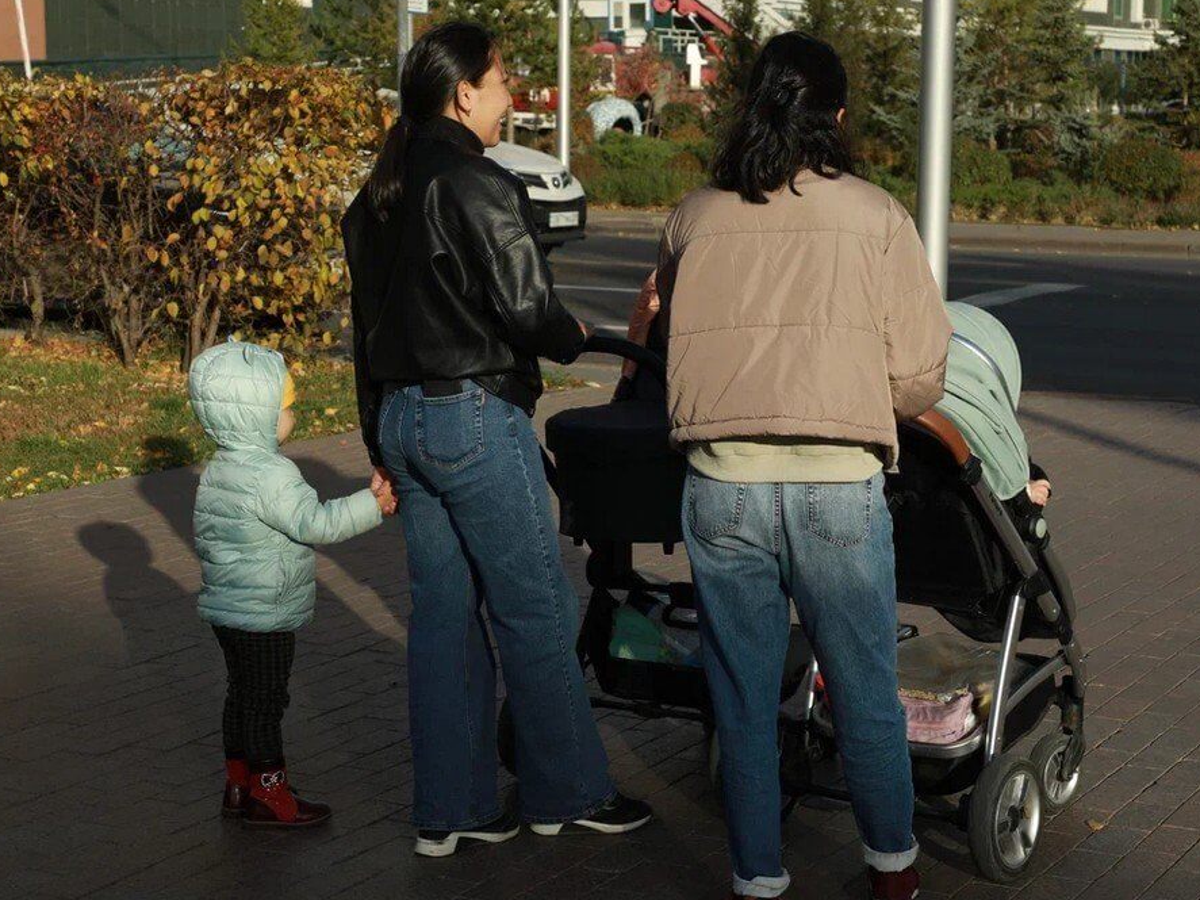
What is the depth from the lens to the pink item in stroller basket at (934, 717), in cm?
472.3
